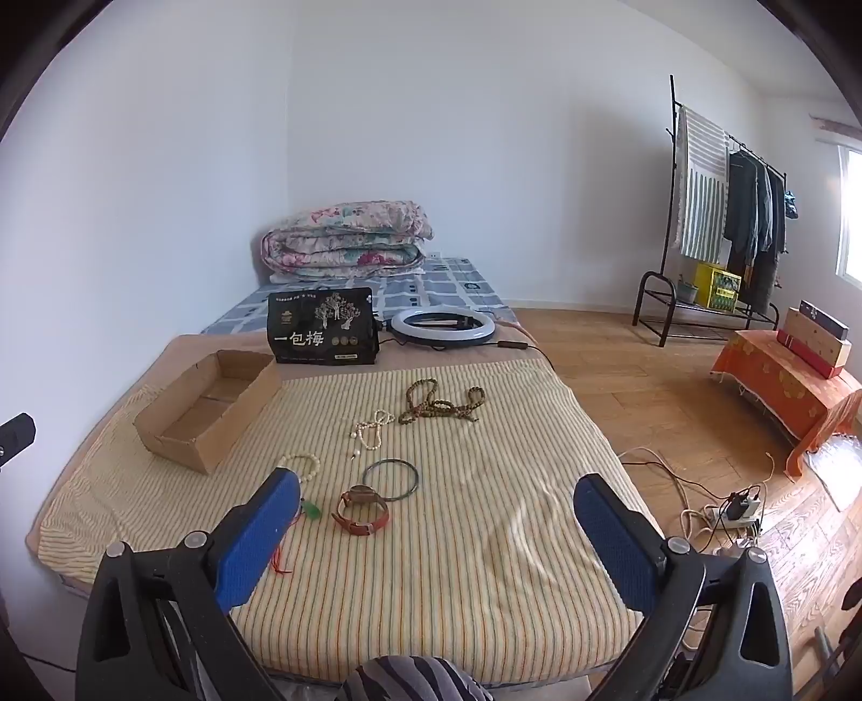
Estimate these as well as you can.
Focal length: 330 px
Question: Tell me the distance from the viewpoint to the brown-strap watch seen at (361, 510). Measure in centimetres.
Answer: That's 36.1 cm.

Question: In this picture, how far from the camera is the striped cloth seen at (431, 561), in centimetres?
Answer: Somewhere near 30.4 cm.

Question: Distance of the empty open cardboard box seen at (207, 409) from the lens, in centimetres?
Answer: The camera is 50.1 cm from the empty open cardboard box seen at (207, 409).

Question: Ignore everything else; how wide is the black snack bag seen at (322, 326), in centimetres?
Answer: That'd be about 15.7 cm.

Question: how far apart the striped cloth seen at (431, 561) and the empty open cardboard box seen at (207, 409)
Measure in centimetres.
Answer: It comes to 47.2 cm.

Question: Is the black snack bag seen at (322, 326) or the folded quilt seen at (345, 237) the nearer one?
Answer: The black snack bag sits closer.

